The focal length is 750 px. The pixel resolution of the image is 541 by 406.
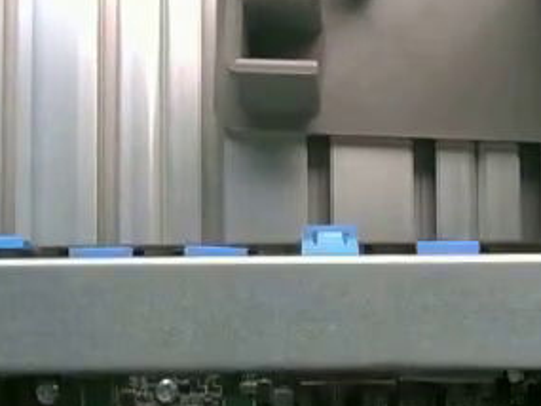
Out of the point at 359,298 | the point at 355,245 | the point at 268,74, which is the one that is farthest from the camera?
the point at 268,74

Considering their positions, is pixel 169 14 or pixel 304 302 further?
pixel 169 14

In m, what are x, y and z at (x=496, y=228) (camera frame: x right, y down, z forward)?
(0.085, 0.010, 0.276)

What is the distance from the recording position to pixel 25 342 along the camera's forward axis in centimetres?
11.0

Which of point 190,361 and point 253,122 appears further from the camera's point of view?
point 253,122

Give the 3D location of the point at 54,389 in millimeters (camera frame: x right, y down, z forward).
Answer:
(-75, 65, 259)

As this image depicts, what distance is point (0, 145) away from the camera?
0.961 feet

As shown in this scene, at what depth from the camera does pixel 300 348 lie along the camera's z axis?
10.7 centimetres

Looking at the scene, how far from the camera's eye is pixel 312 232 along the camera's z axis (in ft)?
0.496

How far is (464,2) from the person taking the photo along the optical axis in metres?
0.284

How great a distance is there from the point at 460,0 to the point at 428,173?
0.214 feet

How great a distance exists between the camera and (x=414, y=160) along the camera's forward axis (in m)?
0.282

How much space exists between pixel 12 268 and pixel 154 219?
6.80 inches

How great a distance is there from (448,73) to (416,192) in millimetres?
46

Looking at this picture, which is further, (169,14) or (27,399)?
(169,14)

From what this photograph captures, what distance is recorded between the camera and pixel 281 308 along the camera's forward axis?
10.8 cm

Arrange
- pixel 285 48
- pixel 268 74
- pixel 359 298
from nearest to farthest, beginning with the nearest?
pixel 359 298, pixel 268 74, pixel 285 48

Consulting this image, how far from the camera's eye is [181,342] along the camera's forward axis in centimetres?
10.8

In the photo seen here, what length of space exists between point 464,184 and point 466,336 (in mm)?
182

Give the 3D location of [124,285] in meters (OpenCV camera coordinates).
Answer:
(-0.021, 0.012, 0.110)

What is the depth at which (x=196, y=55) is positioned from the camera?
0.294 metres

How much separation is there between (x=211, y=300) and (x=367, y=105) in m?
0.184

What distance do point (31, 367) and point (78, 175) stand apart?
186mm
